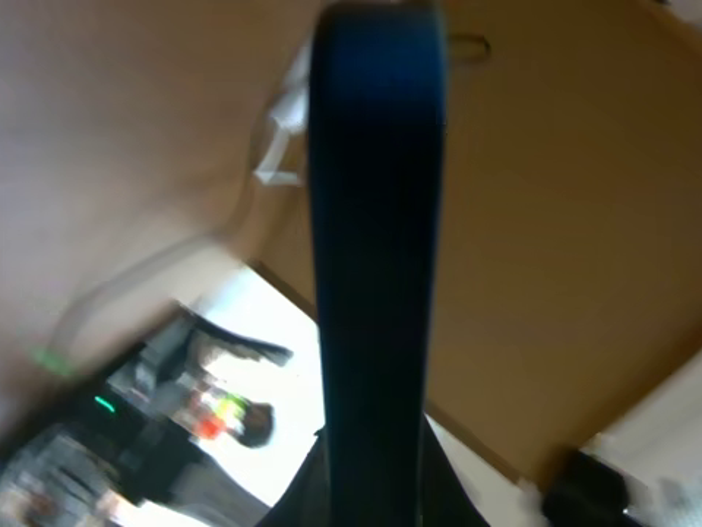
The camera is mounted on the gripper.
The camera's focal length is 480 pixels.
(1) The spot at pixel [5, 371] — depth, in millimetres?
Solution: about 396 millimetres
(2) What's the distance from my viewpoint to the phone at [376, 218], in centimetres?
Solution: about 4.6 centimetres
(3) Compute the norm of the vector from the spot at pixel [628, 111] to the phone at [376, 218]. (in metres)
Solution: about 0.898 metres
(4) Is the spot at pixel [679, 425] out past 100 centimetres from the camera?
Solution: yes
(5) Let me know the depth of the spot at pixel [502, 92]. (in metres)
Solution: about 0.814 metres
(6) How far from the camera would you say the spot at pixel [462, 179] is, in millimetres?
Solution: about 868 millimetres
